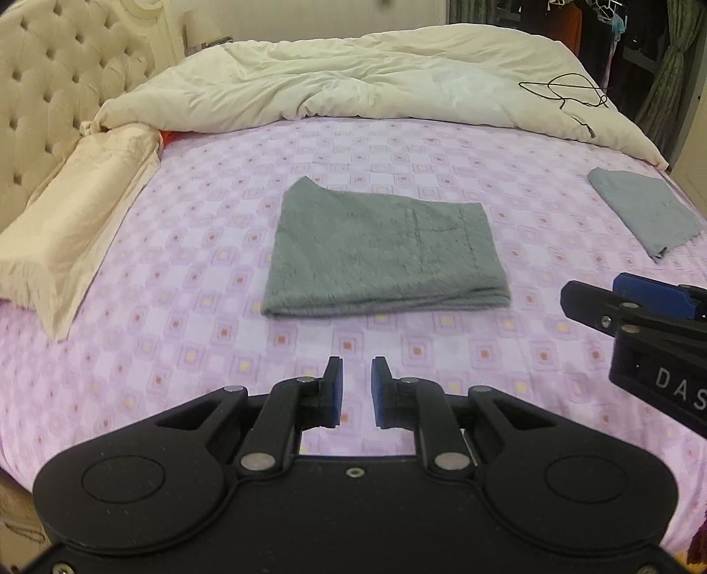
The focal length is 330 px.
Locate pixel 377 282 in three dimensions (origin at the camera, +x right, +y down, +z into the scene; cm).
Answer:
(2.0, -2.2, 37.9)

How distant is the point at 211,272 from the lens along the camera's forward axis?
43.5cm

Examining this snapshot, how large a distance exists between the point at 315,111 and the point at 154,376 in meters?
0.69

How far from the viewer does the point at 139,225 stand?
535mm

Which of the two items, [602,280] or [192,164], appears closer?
[602,280]

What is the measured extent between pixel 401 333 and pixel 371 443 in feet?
0.41

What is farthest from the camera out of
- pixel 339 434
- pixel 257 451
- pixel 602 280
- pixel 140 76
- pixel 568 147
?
pixel 140 76

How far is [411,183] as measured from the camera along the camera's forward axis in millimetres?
532

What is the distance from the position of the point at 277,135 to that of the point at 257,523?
0.79 m

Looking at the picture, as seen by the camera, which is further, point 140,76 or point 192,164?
point 140,76

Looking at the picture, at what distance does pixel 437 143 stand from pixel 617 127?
54.8 centimetres

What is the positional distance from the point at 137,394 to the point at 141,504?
37.2 centimetres

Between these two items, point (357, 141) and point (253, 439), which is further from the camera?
point (357, 141)

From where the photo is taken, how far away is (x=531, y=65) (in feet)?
2.55

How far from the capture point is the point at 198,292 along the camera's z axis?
1.362ft

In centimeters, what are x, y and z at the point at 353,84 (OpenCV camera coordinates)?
(-1.5, -55.2, 71.7)

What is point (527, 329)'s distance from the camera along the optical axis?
347mm

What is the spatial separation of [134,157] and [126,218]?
20.6 centimetres

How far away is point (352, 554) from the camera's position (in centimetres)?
4.1

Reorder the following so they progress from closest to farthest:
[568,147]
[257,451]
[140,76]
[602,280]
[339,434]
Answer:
[257,451]
[339,434]
[602,280]
[568,147]
[140,76]

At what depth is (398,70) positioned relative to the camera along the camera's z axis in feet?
2.46

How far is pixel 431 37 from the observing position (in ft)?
2.85

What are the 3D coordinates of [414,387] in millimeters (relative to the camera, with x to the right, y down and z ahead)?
(17, 27, 104)
